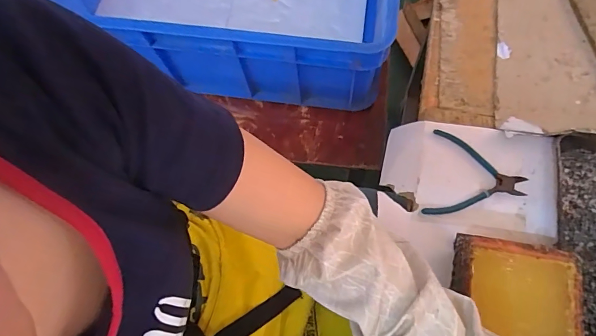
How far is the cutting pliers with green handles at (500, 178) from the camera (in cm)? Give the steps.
Endpoints: (433, 130), (526, 195)
Actual size: about 16.0 cm
Size in pixels = sqrt((526 - 433)^2 + (195 - 130)^2) = 113 px
Focal length: about 390 px
Distance from the camera = focal length * actual size / size in pixels = 390 * 16.0 / 113 = 55.2 cm
